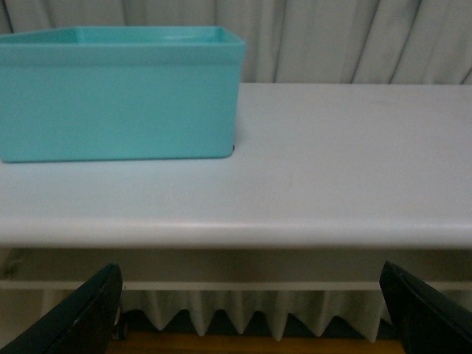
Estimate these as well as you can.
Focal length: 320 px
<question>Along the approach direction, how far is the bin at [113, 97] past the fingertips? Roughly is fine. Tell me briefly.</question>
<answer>That'd be 9 inches.</answer>
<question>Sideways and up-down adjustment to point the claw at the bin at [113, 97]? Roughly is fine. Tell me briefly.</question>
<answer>Jog 4 inches to the left and 0 inches up.</answer>
